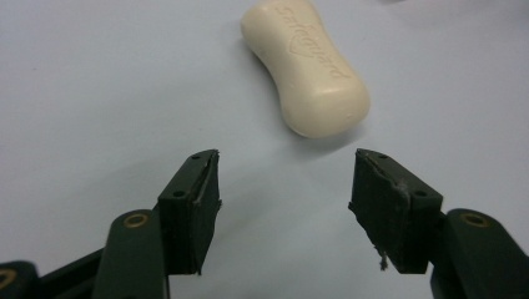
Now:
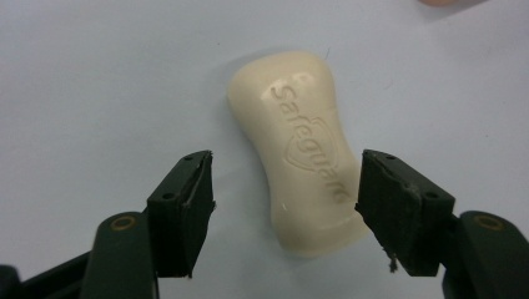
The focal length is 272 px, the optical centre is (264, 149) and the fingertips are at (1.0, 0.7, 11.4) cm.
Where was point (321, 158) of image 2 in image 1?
[317, 50]
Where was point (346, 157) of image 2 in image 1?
[336, 54]
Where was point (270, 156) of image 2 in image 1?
[278, 54]
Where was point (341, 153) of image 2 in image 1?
[332, 50]
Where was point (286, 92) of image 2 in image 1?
[286, 11]
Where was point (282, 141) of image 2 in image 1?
[286, 39]
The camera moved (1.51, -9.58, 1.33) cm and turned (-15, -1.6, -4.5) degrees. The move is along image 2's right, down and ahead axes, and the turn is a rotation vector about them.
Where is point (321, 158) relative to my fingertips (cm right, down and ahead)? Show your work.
Same point in image 1: (317, 50)
Lens distortion: small
With the camera's turn undone = (317, 50) rotated by (15, 1.6, 4.5) degrees = (345, -37)
Disparity in y = -37 - 158 = -195 px
Pixels from centre = -37 - 149 = -186 px
Depth = (focal length × move down - pixels from centre × move ahead) / disparity = (272 × (-9.58) - (-186) × 1.33) / (-195) = (-2605.76 - (-247.38)) / (-195) = -2358.38 / (-195) = 12.1 cm
Right of the camera = (x - centre x) × depth / focal length = (321 - 264) × 12.1 / 272 = 2.5 cm
Down from the camera = (y - centre y) × depth / focal length = (158 - 149) × 12.1 / 272 = 0.4 cm
Offset = (right, down, depth) - fingertips = (2.5, 0.4, 12.1) - (1.0, 0.7, 11.4) = (1.5, -0.3, 0.7) cm
Is that point where the fingertips would close? maybe
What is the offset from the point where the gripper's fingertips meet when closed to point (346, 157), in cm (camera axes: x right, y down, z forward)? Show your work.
Same point in image 1: (336, 54)
Lens distortion: small
With the camera's turn undone = (336, 54) rotated by (15, 1.6, 4.5) degrees = (366, -30)
Disparity in y = -30 - 157 = -187 px
Pixels from centre = -30 - 149 = -179 px
Depth = (focal length × move down - pixels from centre × move ahead) / disparity = (272 × (-9.58) - (-179) × 1.33) / (-187) = (-2605.76 - (-238.07)) / (-187) = -2367.69 / (-187) = 12.7 cm
Right of the camera = (x - centre x) × depth / focal length = (346 - 264) × 12.7 / 272 = 3.8 cm
Down from the camera = (y - centre y) × depth / focal length = (157 - 149) × 12.7 / 272 = 0.4 cm
Offset = (right, down, depth) - fingertips = (3.8, 0.4, 12.7) - (1.0, 0.7, 11.4) = (2.8, -0.3, 1.3) cm
Is that point where the fingertips would close? maybe
